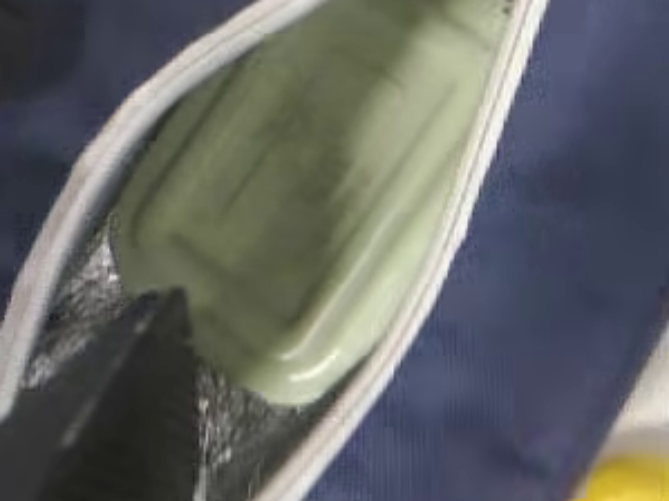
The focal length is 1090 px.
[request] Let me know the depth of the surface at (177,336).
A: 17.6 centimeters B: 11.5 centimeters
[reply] B
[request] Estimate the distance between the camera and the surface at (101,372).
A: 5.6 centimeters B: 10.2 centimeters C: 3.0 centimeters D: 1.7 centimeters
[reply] B
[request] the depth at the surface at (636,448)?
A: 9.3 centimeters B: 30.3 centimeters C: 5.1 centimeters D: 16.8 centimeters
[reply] B
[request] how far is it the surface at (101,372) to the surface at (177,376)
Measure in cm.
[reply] 1.5 centimeters
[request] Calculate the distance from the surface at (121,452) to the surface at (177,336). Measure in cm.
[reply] 1.7 centimeters
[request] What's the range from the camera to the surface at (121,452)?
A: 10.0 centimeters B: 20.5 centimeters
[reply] A
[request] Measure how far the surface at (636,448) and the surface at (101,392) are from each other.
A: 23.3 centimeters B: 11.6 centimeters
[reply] A
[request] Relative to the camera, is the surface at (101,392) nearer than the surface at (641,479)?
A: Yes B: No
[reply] A
